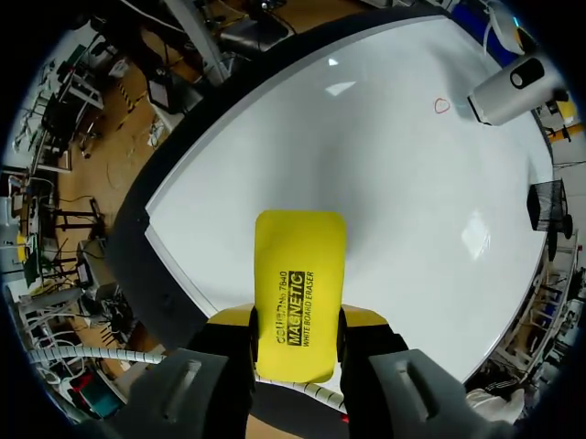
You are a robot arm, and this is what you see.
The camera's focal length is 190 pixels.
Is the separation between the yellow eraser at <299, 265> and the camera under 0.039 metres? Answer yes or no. No.
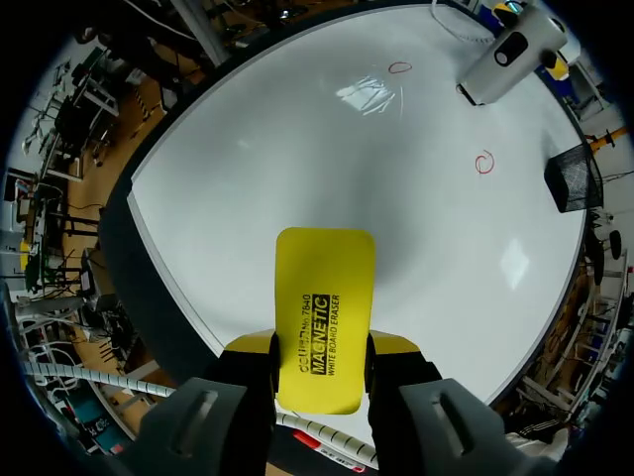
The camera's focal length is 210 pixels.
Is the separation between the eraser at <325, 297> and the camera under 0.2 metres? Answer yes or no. Yes.
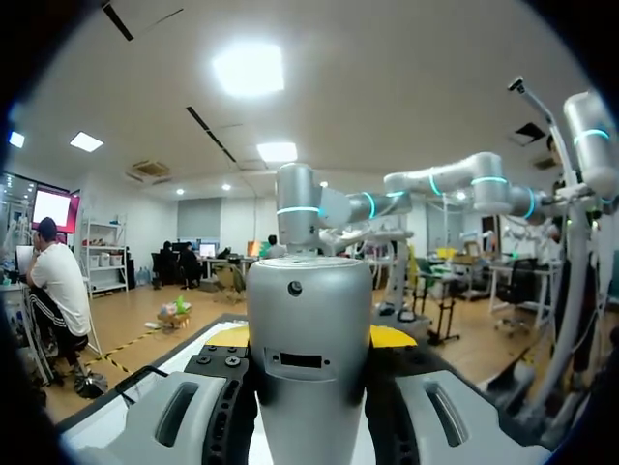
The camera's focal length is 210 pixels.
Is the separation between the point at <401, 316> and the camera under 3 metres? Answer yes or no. Yes.
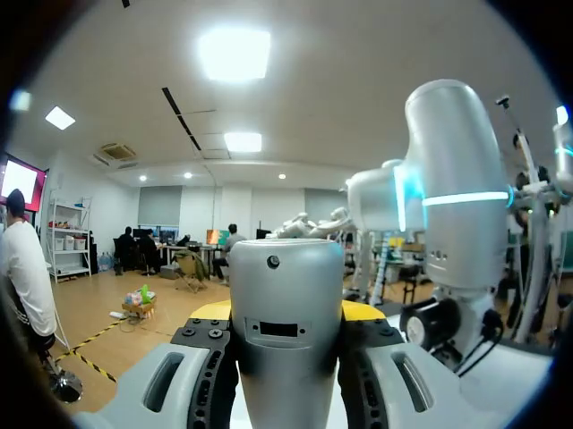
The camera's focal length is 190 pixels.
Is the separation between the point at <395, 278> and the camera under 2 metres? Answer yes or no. No.
